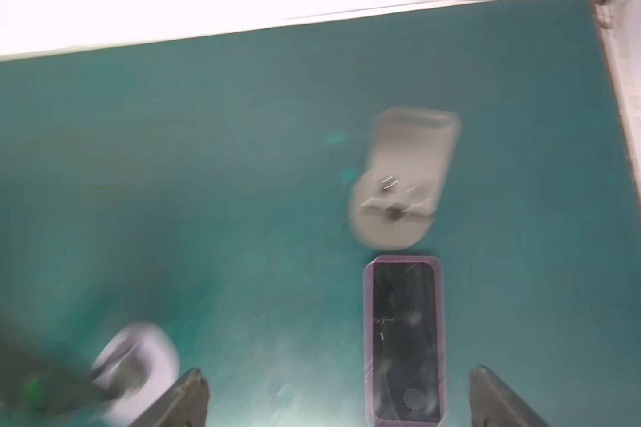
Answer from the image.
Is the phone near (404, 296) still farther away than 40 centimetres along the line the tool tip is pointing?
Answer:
no
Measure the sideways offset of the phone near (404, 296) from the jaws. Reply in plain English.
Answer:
The lateral offset of the phone near (404, 296) from the gripper fingertips is 8.1 centimetres right.
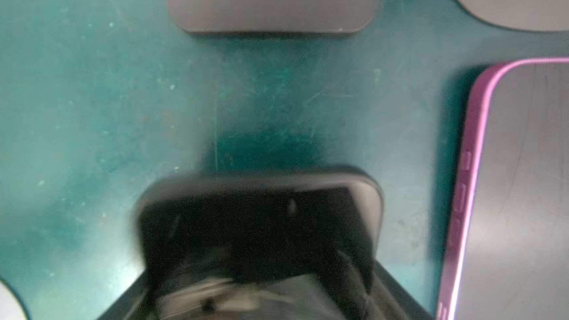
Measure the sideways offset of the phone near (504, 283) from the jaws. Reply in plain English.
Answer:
The lateral offset of the phone near (504, 283) from the gripper fingertips is 10.9 centimetres right.
